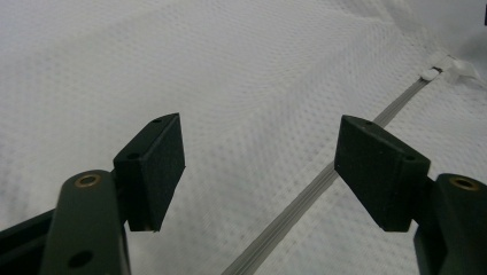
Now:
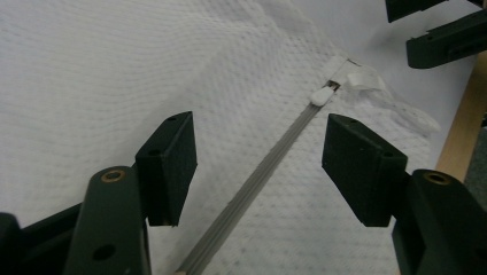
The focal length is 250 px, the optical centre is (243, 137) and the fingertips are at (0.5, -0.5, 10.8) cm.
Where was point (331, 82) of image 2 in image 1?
[435, 67]
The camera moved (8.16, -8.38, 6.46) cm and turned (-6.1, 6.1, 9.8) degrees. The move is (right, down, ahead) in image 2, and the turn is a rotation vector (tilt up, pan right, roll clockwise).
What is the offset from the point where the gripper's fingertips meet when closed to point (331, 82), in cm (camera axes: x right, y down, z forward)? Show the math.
Match in image 1: (435, 67)
Lens distortion: small
Without the rotation = (435, 67) rotated by (6.1, -6.1, -9.8) degrees = (387, 14)
Disparity in y = 14 - 82 = -68 px
Pixels from centre = 14 - 137 = -123 px
Depth = (focal length * move down - pixels from centre * move ahead) / disparity = (250 * (-8.38) - (-123) * 6.46) / (-68) = (-2095 - (-794.58)) / (-68) = -1300.42 / (-68) = 19.1 cm
Right of the camera = (x - centre x) * depth / focal length = (331 - 243) * 19.1 / 250 = 6.7 cm
Down from the camera = (y - centre y) * depth / focal length = (82 - 137) * 19.1 / 250 = -4.2 cm
Offset = (right, down, depth) - fingertips = (6.7, -4.2, 19.1) - (0.5, -0.5, 10.8) = (6.2, -3.7, 8.3) cm
Between the fingers? no
